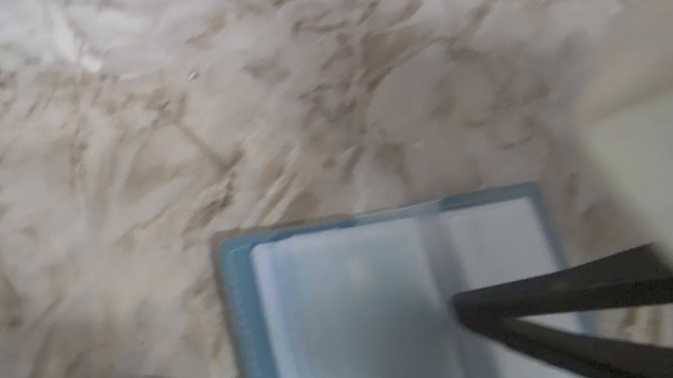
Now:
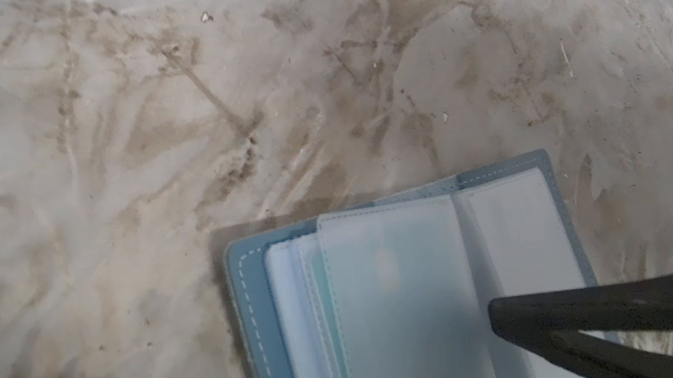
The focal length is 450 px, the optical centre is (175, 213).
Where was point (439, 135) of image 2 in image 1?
[412, 162]
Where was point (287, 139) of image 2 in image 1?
[263, 172]
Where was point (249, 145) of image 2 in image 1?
[229, 179]
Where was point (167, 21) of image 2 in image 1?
[159, 81]
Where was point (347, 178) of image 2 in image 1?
[319, 203]
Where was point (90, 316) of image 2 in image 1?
[94, 320]
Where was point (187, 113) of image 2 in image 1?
[176, 156]
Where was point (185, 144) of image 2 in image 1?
[173, 181]
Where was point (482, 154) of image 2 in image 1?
[456, 176]
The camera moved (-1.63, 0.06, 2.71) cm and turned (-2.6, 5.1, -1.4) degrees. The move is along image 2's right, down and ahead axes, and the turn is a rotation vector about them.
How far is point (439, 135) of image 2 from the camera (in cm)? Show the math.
Same point in image 1: (412, 162)
Lens distortion: small
With the camera's turn undone = (412, 162) rotated by (2.6, -5.1, 1.4) degrees = (366, 149)
Parallax in x = 366 - 439 = -73 px
Pixels from centre = 366 - 175 = 191 px
Depth = (focal length * move right - pixels from centre * move ahead) / parallax = (450 * (-1.63) - 191 * 2.71) / (-73) = (-733.5 - 517.61) / (-73) = -1251.11 / (-73) = 17.1 cm
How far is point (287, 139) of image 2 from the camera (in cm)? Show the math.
Same point in image 1: (263, 172)
Lens distortion: small
With the camera's turn undone = (263, 172) rotated by (2.6, -5.1, 1.4) degrees = (224, 154)
Parallax in x = 224 - 287 = -63 px
Pixels from centre = 224 - 175 = 49 px
Depth = (focal length * move right - pixels from centre * move ahead) / parallax = (450 * (-1.63) - 49 * 2.71) / (-63) = (-733.5 - 132.79) / (-63) = -866.29 / (-63) = 13.8 cm
